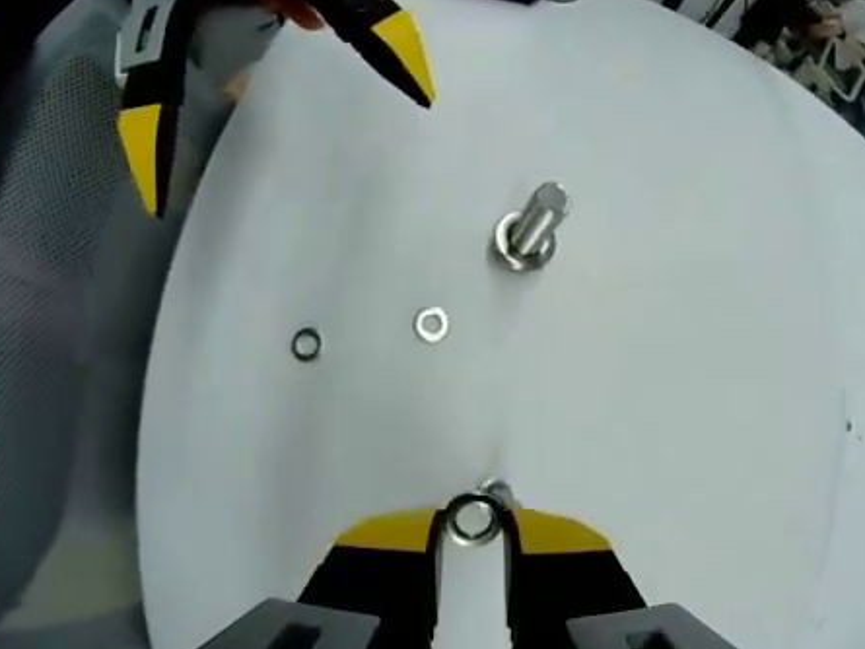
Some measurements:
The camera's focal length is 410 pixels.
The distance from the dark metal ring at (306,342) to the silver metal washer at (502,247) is 122mm.
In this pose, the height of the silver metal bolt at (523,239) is 66mm.
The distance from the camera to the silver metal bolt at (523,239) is 214mm.
